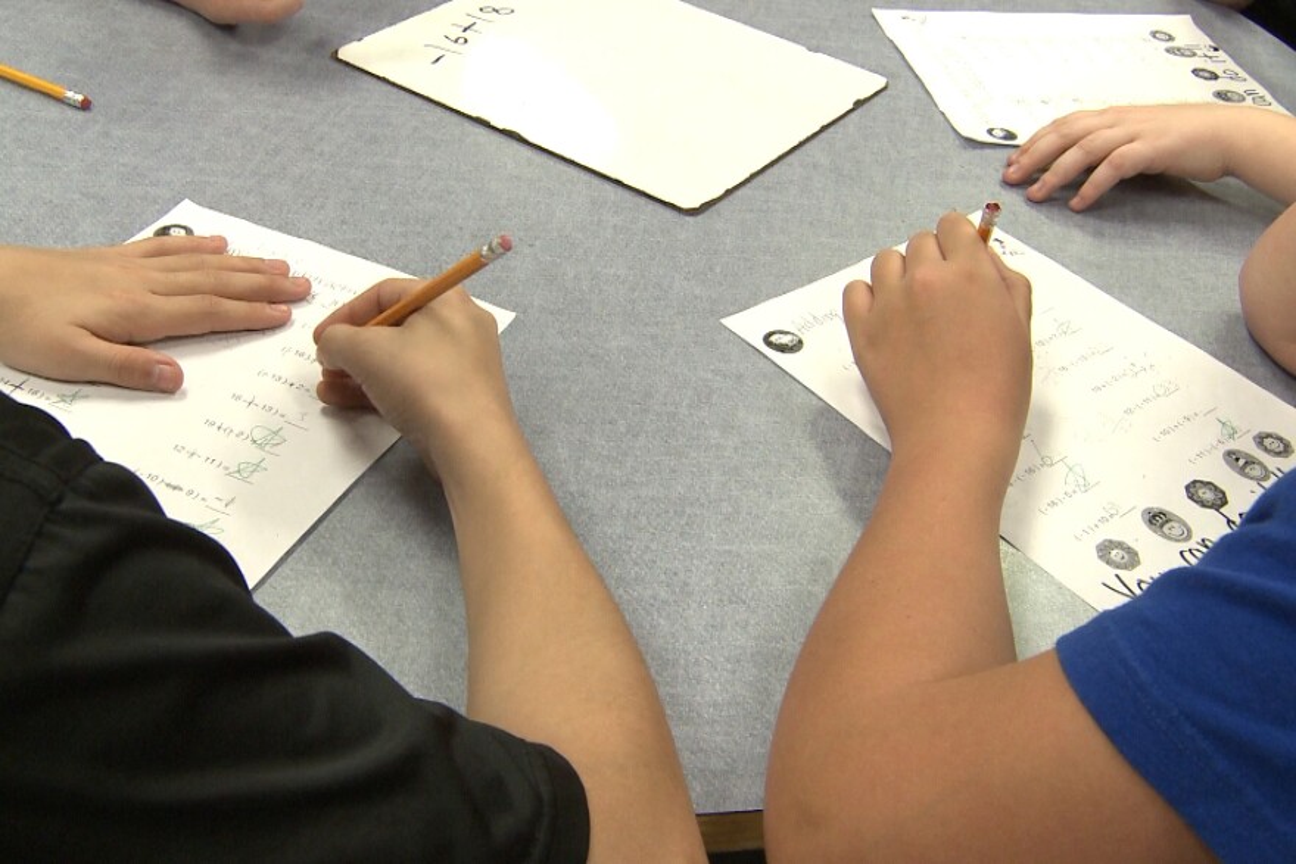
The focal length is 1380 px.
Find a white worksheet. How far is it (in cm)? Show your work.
Position in the image: (1059, 65)
Edges: (906, 59), (1280, 106)
Span in the image = sqrt((1280 - 906)**2 + (106 - 59)**2) = 377 px
Physical span ~ 27.4 cm
Depth = focal length * physical span / span in the image = 1380 * 27.4 / 377 = 100.3 cm
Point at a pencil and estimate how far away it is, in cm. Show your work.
Position in the image: (442, 283)
Edges: (365, 326), (510, 239)
Span in the image = sqrt((510 - 365)**2 + (326 - 239)**2) = 169 px
Physical span ~ 8.2 cm
Depth = focal length * physical span / span in the image = 1380 * 8.2 / 169 = 67.0 cm
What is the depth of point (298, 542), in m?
0.63
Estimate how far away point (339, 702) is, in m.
0.47
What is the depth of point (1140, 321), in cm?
78.0
